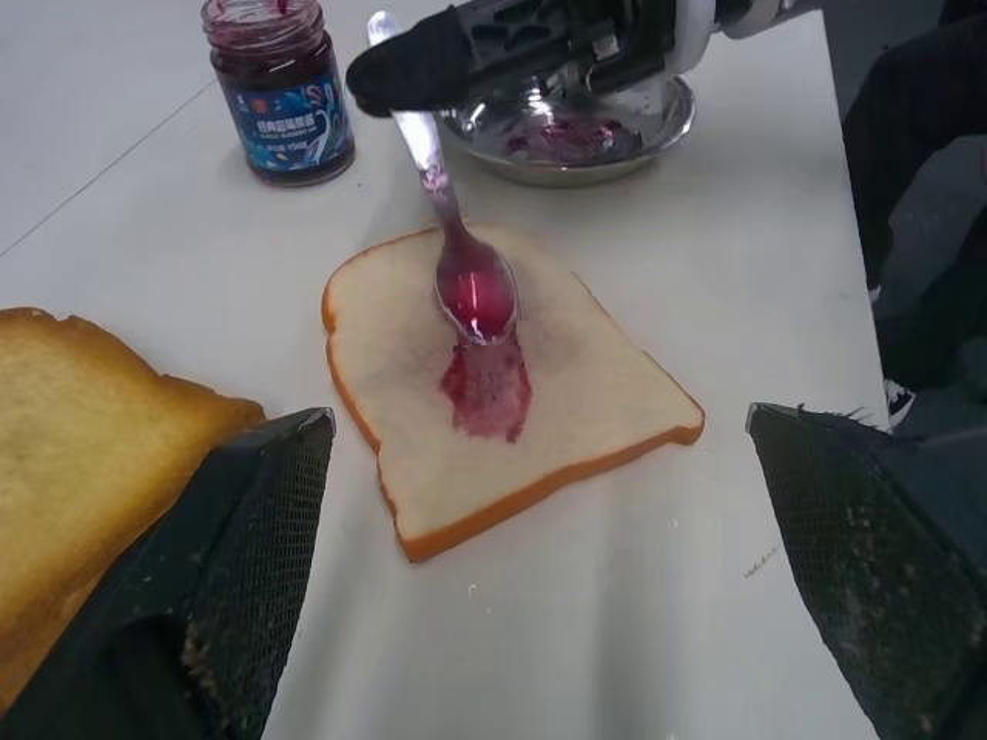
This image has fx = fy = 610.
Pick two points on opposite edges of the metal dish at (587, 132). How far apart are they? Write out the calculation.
Actual span ≈ 11.7 cm
Edge pixels: (449, 134), (687, 131)
Span in pixels = √((687 − 449)² + (134 − 131)²) = 238 px
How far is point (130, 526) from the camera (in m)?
0.17
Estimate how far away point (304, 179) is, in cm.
30.8
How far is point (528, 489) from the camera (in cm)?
19.0
